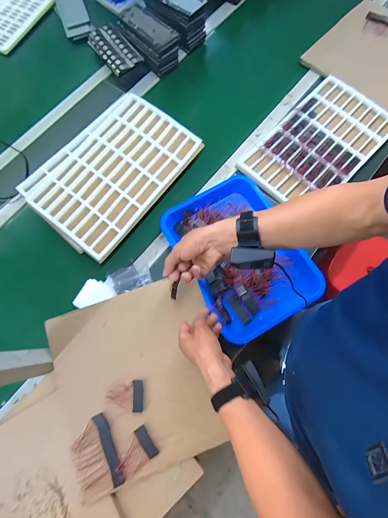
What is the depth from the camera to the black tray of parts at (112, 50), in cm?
83.8
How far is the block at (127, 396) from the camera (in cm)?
55.1
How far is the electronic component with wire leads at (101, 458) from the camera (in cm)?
51.8
